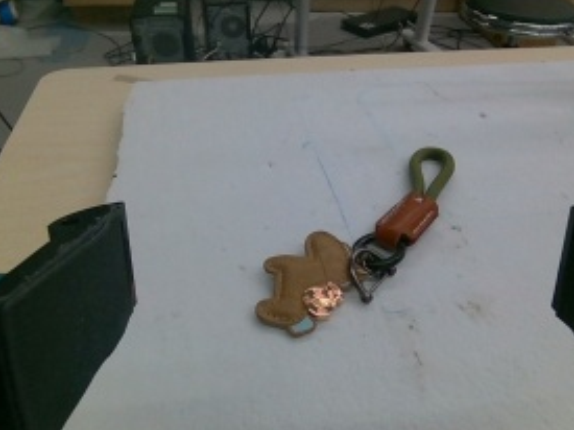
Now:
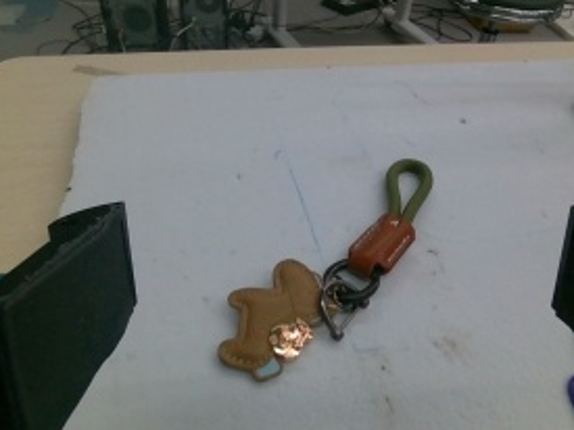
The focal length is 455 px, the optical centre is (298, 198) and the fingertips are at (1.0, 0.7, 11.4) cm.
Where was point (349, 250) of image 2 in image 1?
[376, 224]
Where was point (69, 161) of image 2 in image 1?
[114, 154]
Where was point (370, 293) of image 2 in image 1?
[397, 260]
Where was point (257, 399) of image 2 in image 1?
[293, 352]
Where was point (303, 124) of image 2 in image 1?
[329, 119]
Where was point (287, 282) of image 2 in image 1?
[318, 251]
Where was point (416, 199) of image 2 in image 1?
[439, 181]
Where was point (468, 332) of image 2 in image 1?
[492, 298]
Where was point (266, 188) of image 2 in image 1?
[296, 174]
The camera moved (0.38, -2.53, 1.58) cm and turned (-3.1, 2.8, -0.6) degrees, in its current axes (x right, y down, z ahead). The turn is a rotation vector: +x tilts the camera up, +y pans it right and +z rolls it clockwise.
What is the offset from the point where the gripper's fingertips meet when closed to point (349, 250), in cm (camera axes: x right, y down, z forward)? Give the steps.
Same point in image 1: (376, 224)
Lens distortion: small
Without the rotation = (376, 224) rotated by (3.1, -2.8, 0.6) degrees = (353, 200)
Shift in y = 200 − 250 = -50 px
Pixels from centre = 200 − 198 = 2 px
Depth = (focal length × move down − pixels from centre × move ahead) ÷ shift = (455 × (-2.53) − 2 × 1.58) ÷ (-50) = (-1151.15 − 3.16) ÷ (-50) = -1154.31 ÷ (-50) = 23.1 cm
Right of the camera = (x − centre x) × depth ÷ focal length = (349 − 298) × 23.1 ÷ 455 = 2.6 cm
Down from the camera = (y − centre y) × depth ÷ focal length = (250 − 198) × 23.1 ÷ 455 = 2.6 cm
Offset = (right, down, depth) − fingertips = (2.6, 2.6, 23.1) − (1.0, 0.7, 11.4) = (1.6, 1.9, 11.7) cm
Would closing now pinch that exact spot? no
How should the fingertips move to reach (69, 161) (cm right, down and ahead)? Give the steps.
Same point in image 1: (114, 154)
Lens distortion: small
Without the rotation = (114, 154) rotated by (3.1, -2.8, 0.6) degrees = (87, 126)
Shift in y = 126 − 161 = -35 px
Pixels from centre = 126 − 198 = -72 px
Depth = (focal length × move down − pixels from centre × move ahead) ÷ shift = (455 × (-2.53) − (-72) × 1.58) ÷ (-35) = (-1151.15 − (-113.76)) ÷ (-35) = -1037.39 ÷ (-35) = 29.6 cm
Right of the camera ≈ -15.0 cm
Down from the camera ≈ -2.4 cm
Offset = (right, down, depth) − fingertips = (-15.0, -2.4, 29.6) − (1.0, 0.7, 11.4) = (-16.0, -3.1, 18.2) cm
Would closing now pinch that exact spot? no
